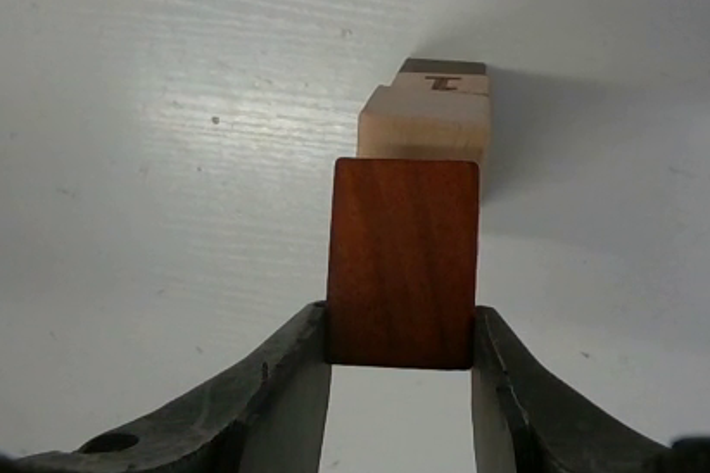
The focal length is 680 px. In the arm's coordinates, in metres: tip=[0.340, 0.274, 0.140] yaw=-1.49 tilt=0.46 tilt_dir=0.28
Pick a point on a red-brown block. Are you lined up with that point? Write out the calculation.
Red-brown block: at (401, 259)
Spot straight below the gripper: (401, 322)
Offset right in the picture ≈ 0.000 m
Offset up in the picture ≈ 0.017 m
Picture right, in the arm's axes = (cos(yaw), sin(yaw)) = (cos(-1.49), sin(-1.49)) = (0.081, -0.997)
Picture up, in the arm's axes = (-sin(yaw), cos(yaw)) = (0.997, 0.081)
Move = offset right · picture right + offset up · picture up = 0.000 · (0.081, -0.997) + 0.017 · (0.997, 0.081) = (0.017, 0.001) m
Target = tip + move = (0.340, 0.274) + (0.017, 0.001) = (0.357, 0.275) m
Length of the move = √(0.017² + 0.001²) = 0.017 m
Lined up (within 0.02 m)? 0.017 < 0.02, so yes
